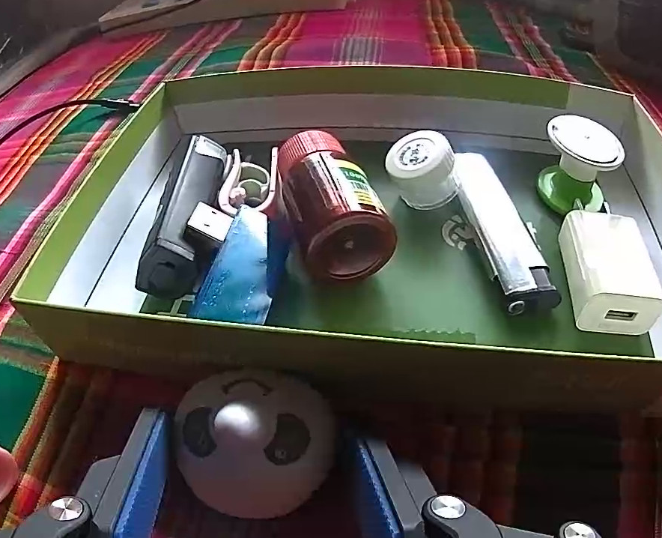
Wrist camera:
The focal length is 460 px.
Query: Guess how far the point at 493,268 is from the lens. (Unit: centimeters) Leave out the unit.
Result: 15.4
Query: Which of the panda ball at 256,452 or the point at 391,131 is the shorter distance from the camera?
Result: panda ball at 256,452
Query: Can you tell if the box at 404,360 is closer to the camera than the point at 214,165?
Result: yes
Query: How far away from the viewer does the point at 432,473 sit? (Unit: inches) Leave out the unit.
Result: 4.6
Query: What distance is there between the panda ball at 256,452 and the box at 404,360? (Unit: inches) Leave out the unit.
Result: 1.7
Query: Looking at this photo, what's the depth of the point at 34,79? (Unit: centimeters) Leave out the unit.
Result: 36.8
